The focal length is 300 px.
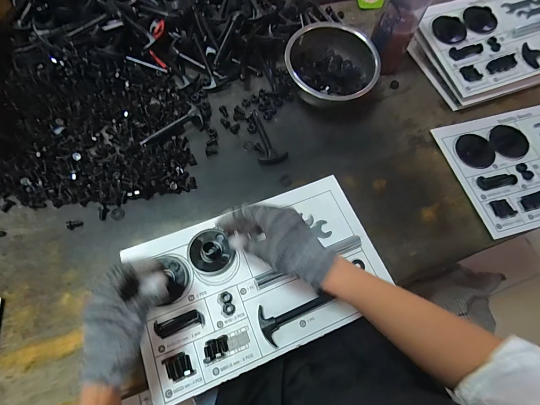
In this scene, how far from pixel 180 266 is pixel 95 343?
0.16 metres

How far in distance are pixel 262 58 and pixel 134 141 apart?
30.7 cm

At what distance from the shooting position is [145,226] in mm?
485

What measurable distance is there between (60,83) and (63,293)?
0.36 meters

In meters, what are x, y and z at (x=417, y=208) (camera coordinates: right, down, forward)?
(0.258, 0.011, 0.524)

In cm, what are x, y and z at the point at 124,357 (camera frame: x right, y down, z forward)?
(-15.1, 16.2, 31.2)

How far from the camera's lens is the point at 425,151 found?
568 millimetres

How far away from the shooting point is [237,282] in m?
0.45

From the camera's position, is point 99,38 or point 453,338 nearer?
point 453,338

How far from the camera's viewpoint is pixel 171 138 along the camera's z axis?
21.62 inches

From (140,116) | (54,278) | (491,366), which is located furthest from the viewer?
(140,116)

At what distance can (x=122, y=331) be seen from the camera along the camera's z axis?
1.031ft

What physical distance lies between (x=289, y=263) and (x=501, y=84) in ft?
1.90

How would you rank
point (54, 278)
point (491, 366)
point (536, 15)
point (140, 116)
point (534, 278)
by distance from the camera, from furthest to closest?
point (534, 278) → point (536, 15) → point (140, 116) → point (54, 278) → point (491, 366)

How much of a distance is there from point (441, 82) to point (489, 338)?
0.50 meters

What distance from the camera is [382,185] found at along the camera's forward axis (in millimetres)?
537

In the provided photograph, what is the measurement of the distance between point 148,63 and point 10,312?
0.48 meters

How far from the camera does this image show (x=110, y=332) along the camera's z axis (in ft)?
1.02

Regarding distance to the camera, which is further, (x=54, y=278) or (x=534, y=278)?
(x=534, y=278)

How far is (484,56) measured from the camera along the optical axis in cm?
60.0

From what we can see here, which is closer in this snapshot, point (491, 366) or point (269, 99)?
point (491, 366)

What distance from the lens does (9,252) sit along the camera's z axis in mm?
457

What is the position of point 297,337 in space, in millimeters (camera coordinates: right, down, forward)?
(39, 191, 423)
